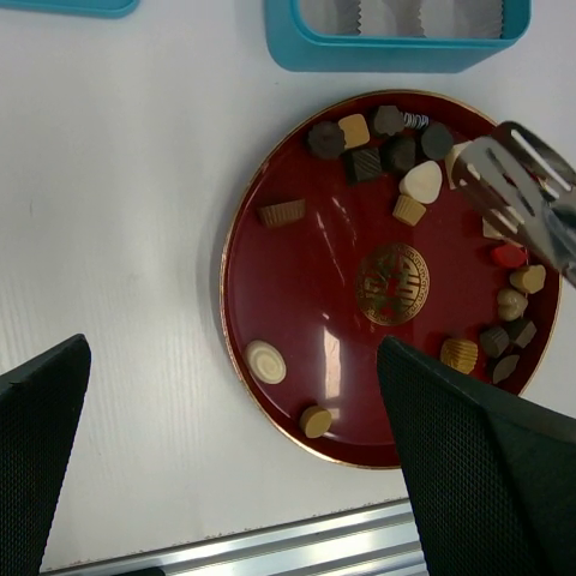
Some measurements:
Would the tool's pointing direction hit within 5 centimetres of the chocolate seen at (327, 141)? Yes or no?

no

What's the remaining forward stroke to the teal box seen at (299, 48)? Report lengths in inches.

around 10.0 inches

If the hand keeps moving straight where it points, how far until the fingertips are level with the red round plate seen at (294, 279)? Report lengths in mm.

around 162 millimetres

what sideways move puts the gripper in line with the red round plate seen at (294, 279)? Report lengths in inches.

right by 1.8 inches

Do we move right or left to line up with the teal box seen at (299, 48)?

right

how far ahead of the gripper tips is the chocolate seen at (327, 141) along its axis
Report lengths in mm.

around 226 millimetres

